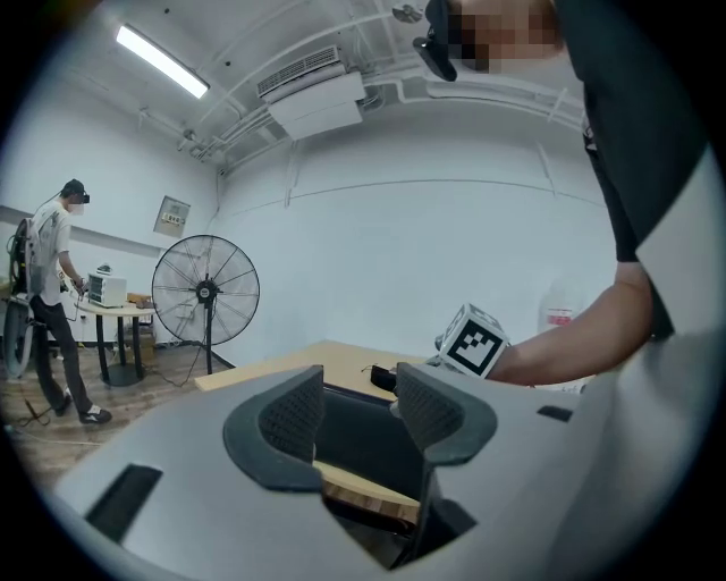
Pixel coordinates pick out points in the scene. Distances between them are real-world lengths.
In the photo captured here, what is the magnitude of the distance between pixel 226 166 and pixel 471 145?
3.713m

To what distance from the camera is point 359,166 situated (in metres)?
1.550

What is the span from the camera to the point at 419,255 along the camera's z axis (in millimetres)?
1292

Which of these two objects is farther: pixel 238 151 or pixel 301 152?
pixel 238 151

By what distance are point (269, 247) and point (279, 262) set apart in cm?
26.9

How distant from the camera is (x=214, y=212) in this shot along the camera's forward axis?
2397 millimetres

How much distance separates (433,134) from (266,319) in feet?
8.659

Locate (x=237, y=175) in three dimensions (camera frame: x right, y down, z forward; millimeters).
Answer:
(-2170, -1951, 2321)

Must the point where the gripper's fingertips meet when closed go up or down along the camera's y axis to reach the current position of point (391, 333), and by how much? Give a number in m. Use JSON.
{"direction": "down", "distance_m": 0.317}

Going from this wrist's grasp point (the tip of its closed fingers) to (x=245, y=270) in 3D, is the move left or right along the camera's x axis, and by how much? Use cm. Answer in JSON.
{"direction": "left", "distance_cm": 88.0}

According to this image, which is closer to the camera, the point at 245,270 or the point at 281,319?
the point at 245,270

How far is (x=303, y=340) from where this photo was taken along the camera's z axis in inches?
60.62

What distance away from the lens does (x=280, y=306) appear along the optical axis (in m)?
1.663

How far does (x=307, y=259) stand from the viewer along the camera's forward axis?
63.39 inches

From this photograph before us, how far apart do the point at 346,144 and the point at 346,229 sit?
1.121 meters

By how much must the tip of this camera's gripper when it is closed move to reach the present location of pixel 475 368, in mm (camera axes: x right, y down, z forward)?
(125, 43, 56)

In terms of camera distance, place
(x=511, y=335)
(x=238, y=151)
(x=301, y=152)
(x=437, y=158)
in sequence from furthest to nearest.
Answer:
(x=238, y=151)
(x=301, y=152)
(x=437, y=158)
(x=511, y=335)

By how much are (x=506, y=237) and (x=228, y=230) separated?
3358 mm

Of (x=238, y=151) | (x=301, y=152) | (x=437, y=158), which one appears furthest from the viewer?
(x=238, y=151)

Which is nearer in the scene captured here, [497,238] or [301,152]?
[497,238]

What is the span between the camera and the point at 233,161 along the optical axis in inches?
85.03

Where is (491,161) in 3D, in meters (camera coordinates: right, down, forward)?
(1.202, -1.143, 1.137)

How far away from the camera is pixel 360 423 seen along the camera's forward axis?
0.895ft

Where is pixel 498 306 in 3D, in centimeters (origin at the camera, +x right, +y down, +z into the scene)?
(102.3, 15.8, 106.9)

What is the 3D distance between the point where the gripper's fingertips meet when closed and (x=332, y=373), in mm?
790

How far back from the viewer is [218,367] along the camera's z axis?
1.758 meters

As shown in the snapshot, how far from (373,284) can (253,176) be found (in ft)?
8.370
